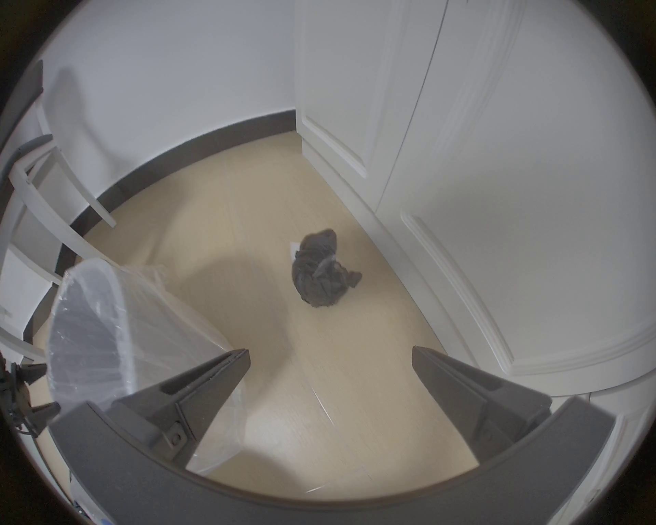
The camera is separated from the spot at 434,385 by 7 cm.
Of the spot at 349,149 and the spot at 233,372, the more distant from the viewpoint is the spot at 349,149.
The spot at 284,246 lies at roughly 39 cm from the camera.
